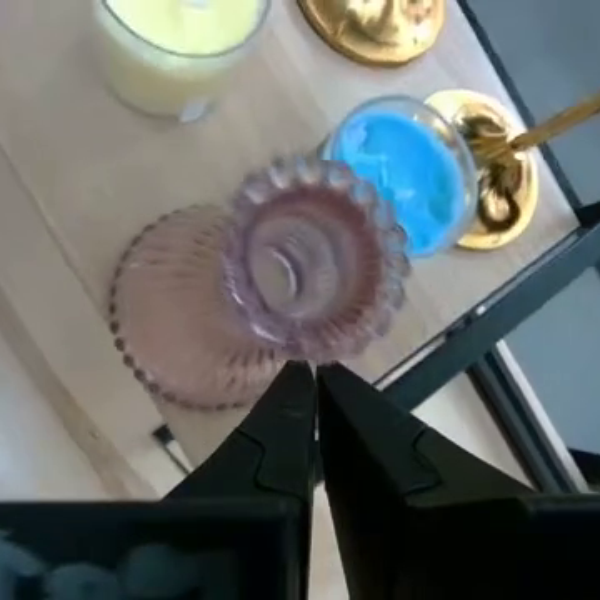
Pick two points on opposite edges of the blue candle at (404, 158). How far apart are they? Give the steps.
Actual size ≈ 5.2 cm
Opposite edges: (358, 107), (466, 227)
Size in pixels = √((466 − 358)² + (227 − 107)²) = 161 px
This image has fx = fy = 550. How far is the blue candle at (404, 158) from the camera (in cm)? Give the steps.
Distance = focal length × actual size / size in pixels = 550 × 5.2 / 161 = 17.8 cm
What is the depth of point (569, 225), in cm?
24.2
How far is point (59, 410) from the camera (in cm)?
29.9
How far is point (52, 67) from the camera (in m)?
0.177
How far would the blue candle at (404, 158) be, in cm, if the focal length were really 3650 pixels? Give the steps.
Distance = focal length × actual size / size in pixels = 3650 × 5.2 / 161 = 117.9 cm
